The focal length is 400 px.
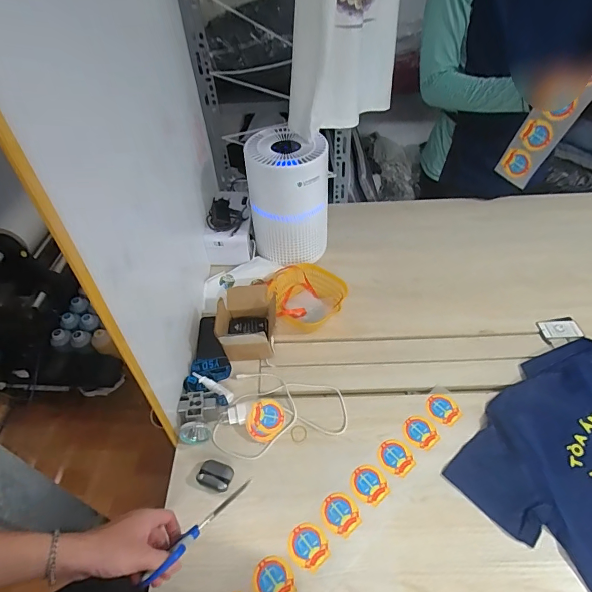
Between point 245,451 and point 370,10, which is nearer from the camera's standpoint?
point 245,451

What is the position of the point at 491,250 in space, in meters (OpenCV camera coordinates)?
(0.564, -0.132, 1.153)

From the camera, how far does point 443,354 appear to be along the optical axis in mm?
902

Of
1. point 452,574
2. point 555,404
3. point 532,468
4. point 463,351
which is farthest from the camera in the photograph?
point 463,351

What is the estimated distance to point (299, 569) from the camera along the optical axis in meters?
0.634

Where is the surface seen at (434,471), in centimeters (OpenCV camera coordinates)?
(25.3, 32.0, 72.8)

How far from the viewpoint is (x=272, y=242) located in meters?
1.039

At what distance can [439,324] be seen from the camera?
960 mm

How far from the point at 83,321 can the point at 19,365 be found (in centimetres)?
28.9

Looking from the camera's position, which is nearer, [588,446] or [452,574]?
[452,574]

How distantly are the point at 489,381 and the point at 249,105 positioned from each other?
0.914 meters

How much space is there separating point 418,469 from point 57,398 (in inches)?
62.76

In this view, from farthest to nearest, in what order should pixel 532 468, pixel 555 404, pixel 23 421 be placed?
pixel 23 421 → pixel 555 404 → pixel 532 468

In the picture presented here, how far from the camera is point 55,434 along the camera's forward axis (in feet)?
5.531

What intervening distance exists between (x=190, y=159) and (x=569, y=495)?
1.105 m

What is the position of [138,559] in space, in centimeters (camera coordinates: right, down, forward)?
(-19.6, 32.8, 49.6)

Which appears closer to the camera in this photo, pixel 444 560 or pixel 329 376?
pixel 444 560

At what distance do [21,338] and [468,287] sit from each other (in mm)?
1652

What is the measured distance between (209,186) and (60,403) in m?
1.207

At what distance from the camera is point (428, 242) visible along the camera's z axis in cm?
114.6

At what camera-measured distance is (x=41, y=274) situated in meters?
1.427

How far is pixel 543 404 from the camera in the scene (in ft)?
2.615

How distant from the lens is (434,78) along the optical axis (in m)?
1.118
